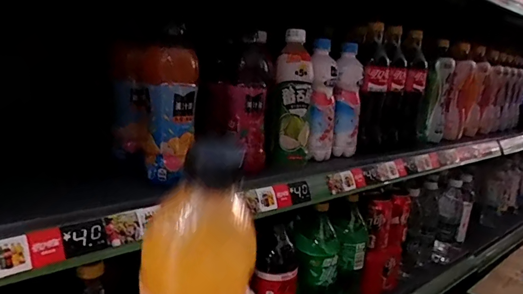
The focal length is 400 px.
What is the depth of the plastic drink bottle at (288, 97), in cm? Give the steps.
Edge pixels: (296, 28), (287, 165)
Real size ≈ 20.8 cm
Size in the image = √((296 − 287)² + (165 − 28)²) = 137 px
Depth = focal length × real size / size in the image = 400 × 20.8 / 137 = 60.7 cm
